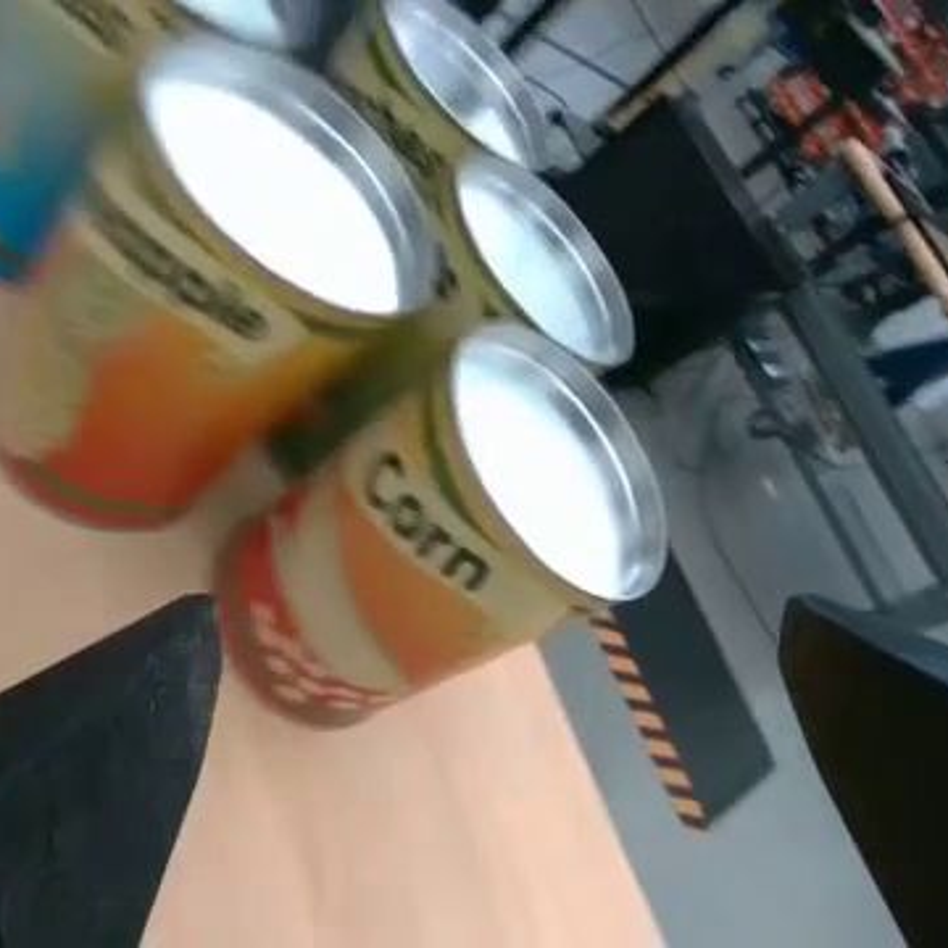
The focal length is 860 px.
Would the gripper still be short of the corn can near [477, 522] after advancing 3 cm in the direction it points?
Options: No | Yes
Yes
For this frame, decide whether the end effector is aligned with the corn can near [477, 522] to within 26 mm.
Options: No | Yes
Yes
